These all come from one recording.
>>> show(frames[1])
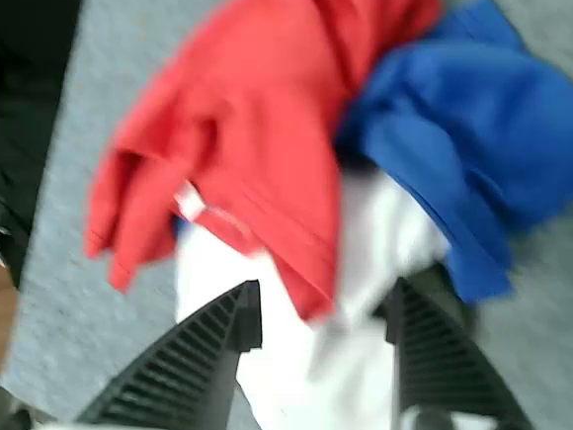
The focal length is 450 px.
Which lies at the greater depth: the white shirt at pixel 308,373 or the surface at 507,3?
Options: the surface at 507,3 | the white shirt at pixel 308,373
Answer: the surface at 507,3
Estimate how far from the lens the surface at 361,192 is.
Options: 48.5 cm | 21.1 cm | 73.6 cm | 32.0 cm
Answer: 21.1 cm
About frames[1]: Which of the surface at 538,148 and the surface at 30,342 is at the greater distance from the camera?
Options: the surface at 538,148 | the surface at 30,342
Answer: the surface at 30,342
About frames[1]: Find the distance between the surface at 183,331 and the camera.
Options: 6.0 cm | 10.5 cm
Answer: 10.5 cm
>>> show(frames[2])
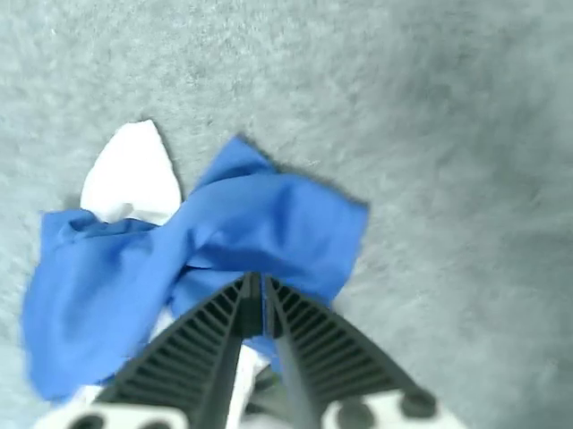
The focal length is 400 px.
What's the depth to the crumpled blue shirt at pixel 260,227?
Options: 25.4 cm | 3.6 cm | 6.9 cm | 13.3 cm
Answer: 25.4 cm
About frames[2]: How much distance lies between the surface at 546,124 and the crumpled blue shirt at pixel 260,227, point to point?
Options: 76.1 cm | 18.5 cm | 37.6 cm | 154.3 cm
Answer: 18.5 cm
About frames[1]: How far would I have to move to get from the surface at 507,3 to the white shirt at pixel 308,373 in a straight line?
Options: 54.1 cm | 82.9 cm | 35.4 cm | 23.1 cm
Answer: 23.1 cm
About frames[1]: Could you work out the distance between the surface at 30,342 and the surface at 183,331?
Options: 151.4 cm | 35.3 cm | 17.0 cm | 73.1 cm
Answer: 35.3 cm
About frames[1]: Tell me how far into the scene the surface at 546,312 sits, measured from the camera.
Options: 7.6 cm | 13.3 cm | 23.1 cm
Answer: 23.1 cm
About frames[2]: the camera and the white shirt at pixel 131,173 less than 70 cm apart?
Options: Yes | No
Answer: Yes
